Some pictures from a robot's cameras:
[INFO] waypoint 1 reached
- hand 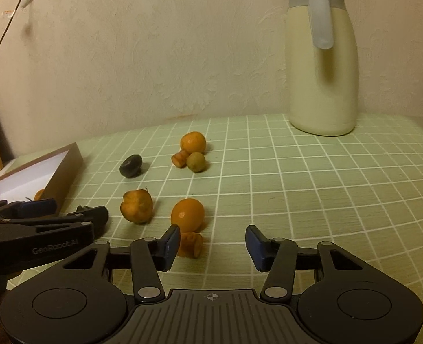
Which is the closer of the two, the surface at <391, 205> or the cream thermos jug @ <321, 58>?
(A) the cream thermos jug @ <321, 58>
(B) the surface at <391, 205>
(B) the surface at <391, 205>
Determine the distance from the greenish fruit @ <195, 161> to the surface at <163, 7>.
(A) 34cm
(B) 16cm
(A) 34cm
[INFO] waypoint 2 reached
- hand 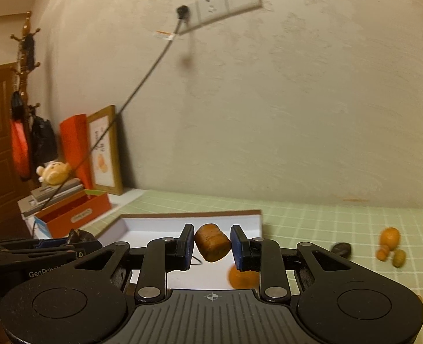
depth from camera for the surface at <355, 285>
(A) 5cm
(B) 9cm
(A) 5cm
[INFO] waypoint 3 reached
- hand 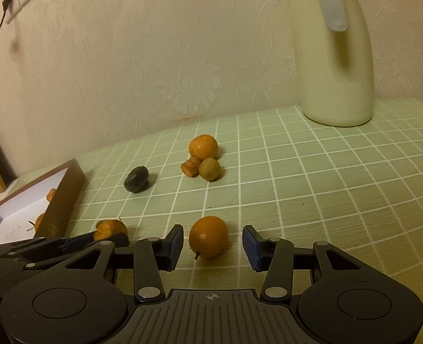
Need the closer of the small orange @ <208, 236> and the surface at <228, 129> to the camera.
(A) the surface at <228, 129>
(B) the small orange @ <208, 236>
(B) the small orange @ <208, 236>
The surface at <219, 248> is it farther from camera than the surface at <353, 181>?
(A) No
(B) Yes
(A) No
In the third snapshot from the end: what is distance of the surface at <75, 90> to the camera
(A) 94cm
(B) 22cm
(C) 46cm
(C) 46cm
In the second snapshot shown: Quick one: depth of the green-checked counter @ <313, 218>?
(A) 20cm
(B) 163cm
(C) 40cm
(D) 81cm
(C) 40cm
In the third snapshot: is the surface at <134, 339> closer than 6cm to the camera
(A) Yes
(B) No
(A) Yes
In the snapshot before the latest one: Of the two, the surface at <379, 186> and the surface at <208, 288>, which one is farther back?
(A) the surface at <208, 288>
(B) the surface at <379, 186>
(B) the surface at <379, 186>
